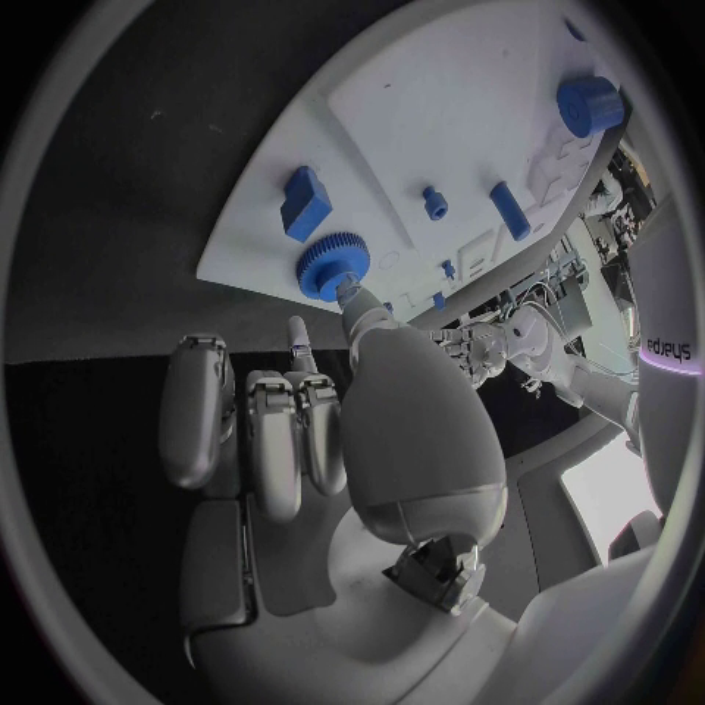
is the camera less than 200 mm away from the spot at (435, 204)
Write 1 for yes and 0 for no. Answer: 1
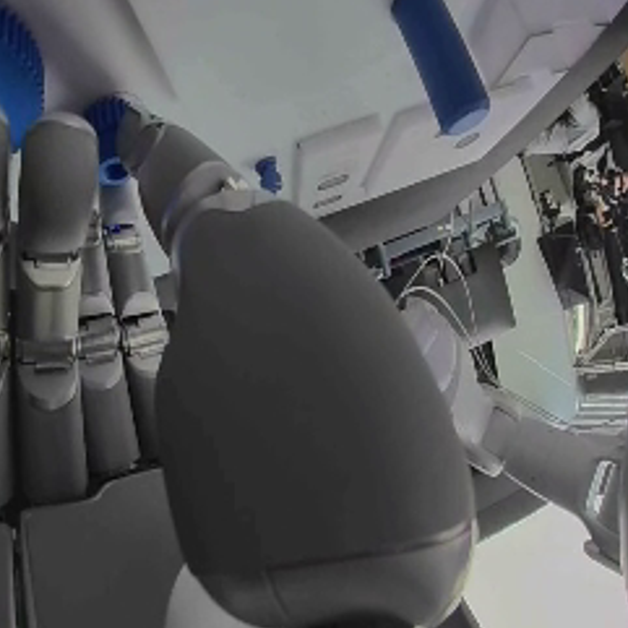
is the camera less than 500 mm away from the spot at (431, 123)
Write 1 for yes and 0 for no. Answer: 1
